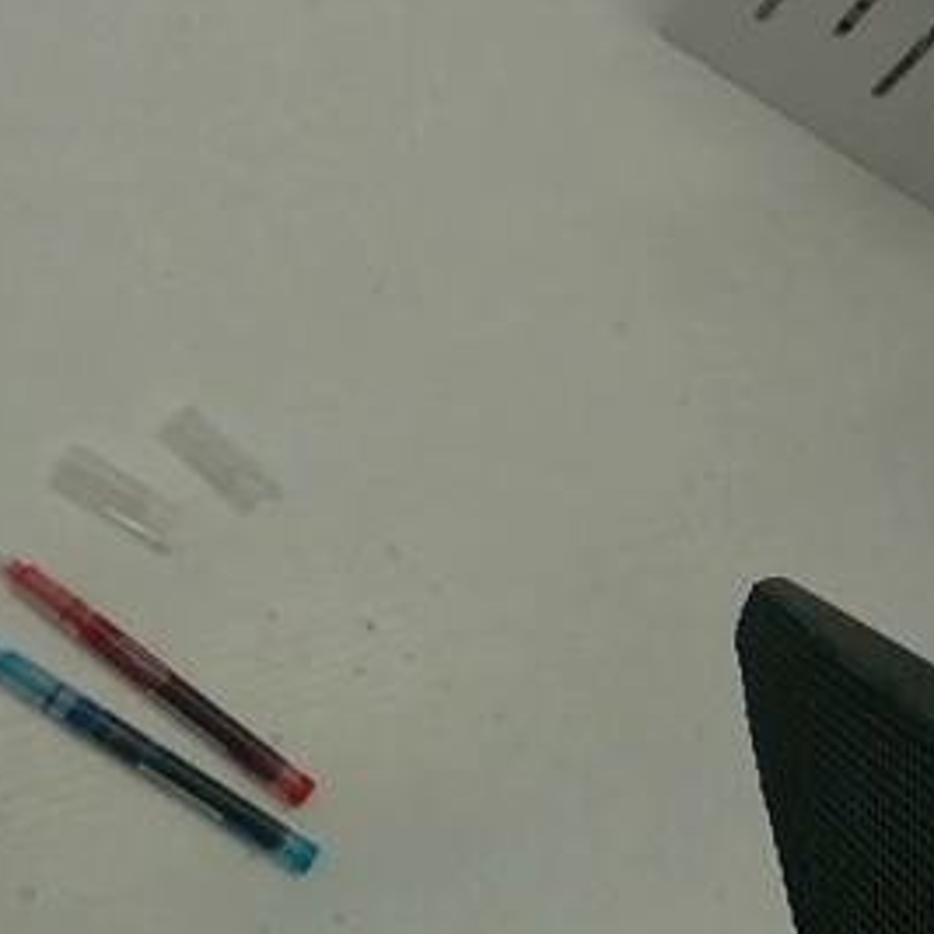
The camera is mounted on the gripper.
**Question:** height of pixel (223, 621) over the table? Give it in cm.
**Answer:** Pixel (223, 621) is 0.0 centimeters above the table.

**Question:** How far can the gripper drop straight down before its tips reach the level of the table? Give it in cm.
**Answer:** The tool tip's height over the table is 27.1 centimeters.

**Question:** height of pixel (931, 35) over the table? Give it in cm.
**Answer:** Relative to the table, the height of pixel (931, 35) is 7.5 centimeters.

